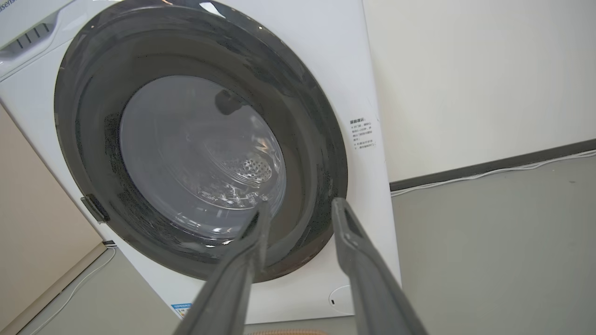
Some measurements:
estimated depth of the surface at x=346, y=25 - 264 mm.
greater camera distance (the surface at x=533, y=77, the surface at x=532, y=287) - The surface at x=533, y=77.
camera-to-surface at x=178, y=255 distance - 452 mm.
